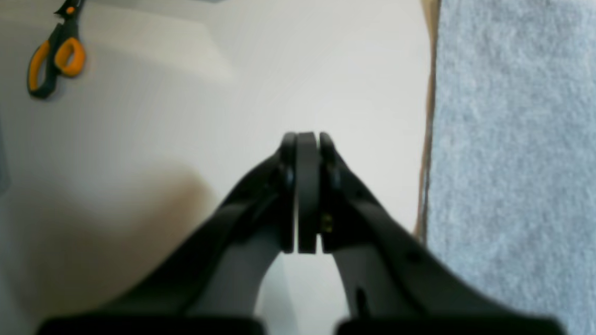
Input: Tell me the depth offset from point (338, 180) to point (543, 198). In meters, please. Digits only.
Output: 0.087
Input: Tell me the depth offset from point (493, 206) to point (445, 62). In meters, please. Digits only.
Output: 0.037
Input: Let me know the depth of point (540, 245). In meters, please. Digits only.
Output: 0.170
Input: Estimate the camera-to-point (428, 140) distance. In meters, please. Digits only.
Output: 0.208
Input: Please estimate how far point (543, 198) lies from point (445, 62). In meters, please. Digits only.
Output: 0.119
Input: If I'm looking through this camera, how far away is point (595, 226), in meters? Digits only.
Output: 0.165
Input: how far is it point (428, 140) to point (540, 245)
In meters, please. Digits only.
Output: 0.094
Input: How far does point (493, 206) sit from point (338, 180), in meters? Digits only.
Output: 0.151
